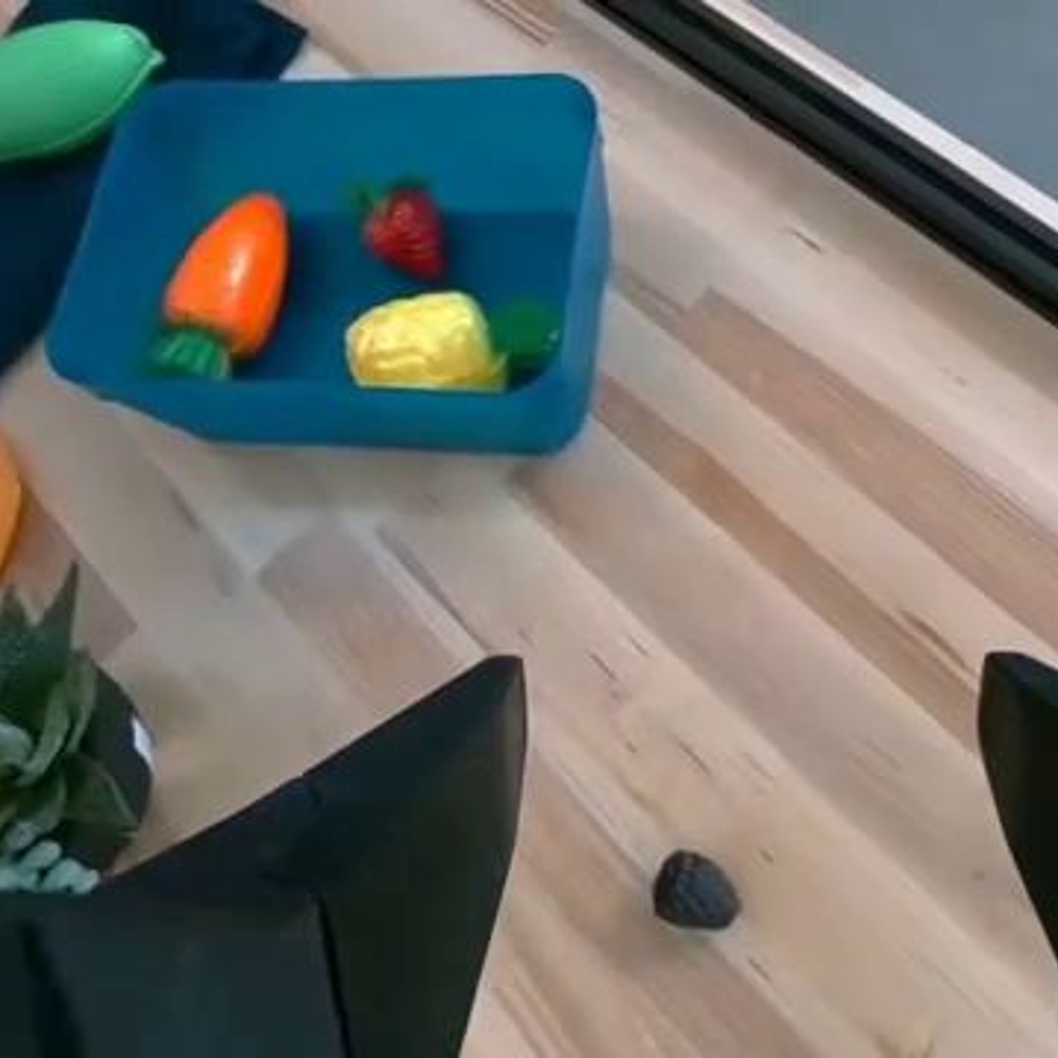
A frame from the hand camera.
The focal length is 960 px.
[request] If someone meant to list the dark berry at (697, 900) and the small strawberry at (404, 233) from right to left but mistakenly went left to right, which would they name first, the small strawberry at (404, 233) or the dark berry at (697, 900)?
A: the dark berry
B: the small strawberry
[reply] B
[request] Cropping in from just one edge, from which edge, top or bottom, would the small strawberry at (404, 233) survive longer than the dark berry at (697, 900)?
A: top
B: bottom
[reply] B
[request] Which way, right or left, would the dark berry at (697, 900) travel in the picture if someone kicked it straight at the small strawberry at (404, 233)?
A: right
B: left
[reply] B
